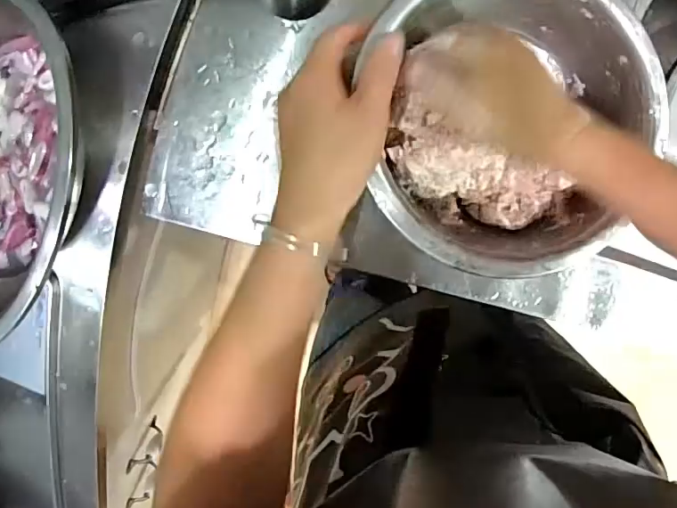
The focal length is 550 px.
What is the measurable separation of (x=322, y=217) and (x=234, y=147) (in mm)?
141

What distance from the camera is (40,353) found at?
41.6 centimetres

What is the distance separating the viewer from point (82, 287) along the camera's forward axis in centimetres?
41.5

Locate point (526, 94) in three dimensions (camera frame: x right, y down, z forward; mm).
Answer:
(100, -90, 282)

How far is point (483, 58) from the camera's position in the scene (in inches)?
11.58

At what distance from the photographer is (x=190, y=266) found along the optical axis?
27.49 inches

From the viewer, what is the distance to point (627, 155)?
0.268 meters

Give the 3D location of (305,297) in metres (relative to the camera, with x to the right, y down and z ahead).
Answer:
(-0.019, 0.024, 0.304)

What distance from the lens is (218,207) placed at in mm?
411

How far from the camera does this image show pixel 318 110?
29.5 cm

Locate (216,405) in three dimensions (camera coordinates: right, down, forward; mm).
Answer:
(-67, 77, 276)

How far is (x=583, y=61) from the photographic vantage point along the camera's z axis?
373 millimetres

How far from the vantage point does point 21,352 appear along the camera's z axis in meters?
0.418
